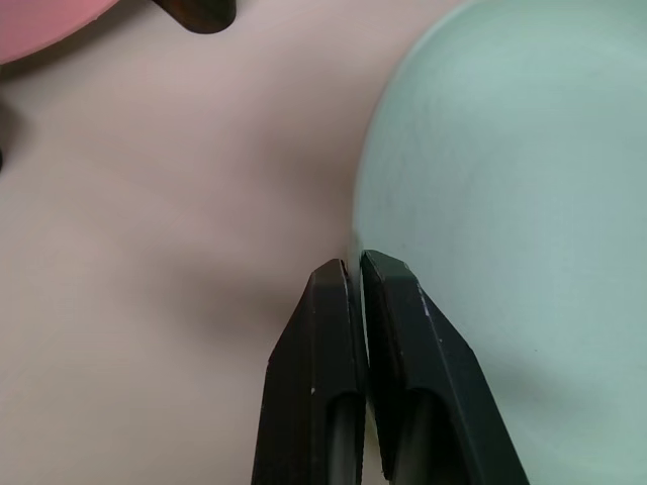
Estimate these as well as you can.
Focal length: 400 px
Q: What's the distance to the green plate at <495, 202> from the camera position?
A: 0.122 meters.
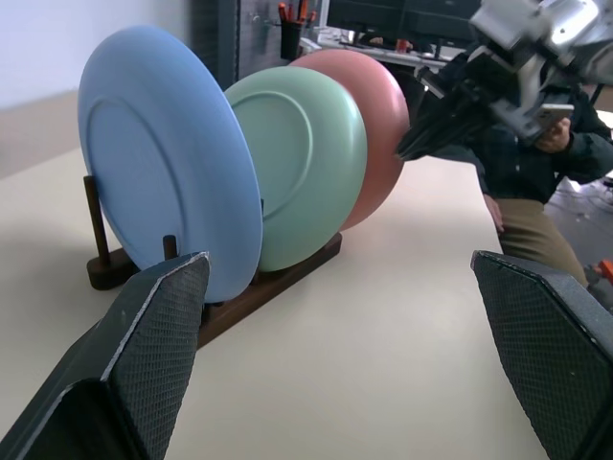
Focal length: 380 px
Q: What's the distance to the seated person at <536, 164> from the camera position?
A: 0.937 meters.
